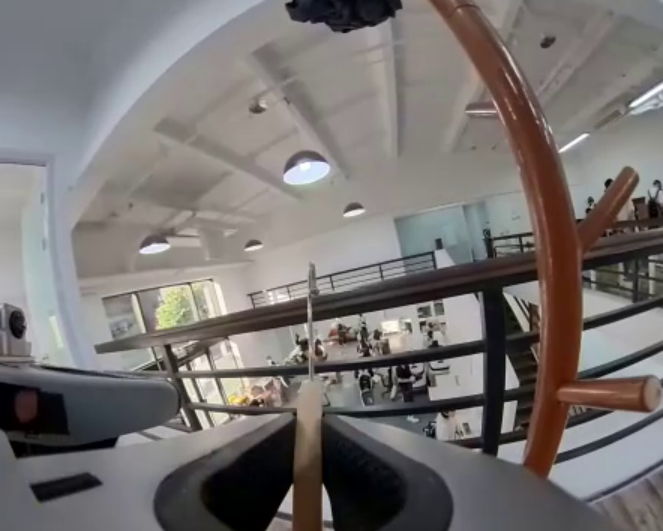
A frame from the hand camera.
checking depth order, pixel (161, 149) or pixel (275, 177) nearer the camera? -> pixel (161, 149)
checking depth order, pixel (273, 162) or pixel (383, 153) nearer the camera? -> pixel (273, 162)
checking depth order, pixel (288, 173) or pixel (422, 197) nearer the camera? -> pixel (288, 173)
